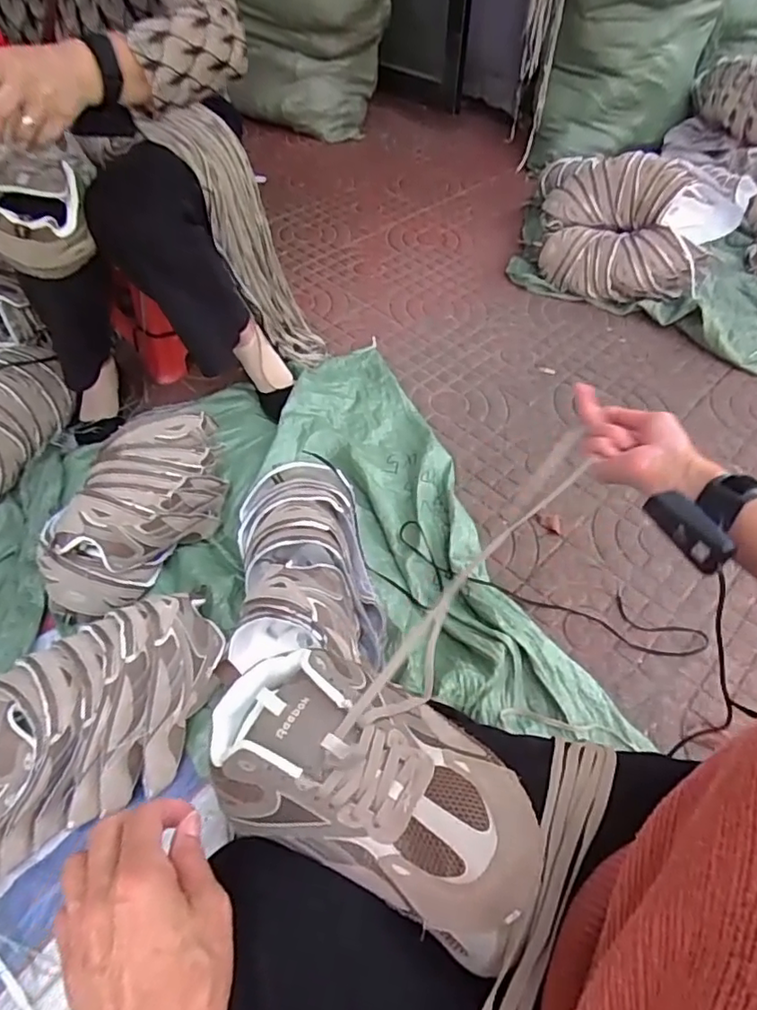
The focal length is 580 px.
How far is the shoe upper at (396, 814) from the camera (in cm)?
41.2
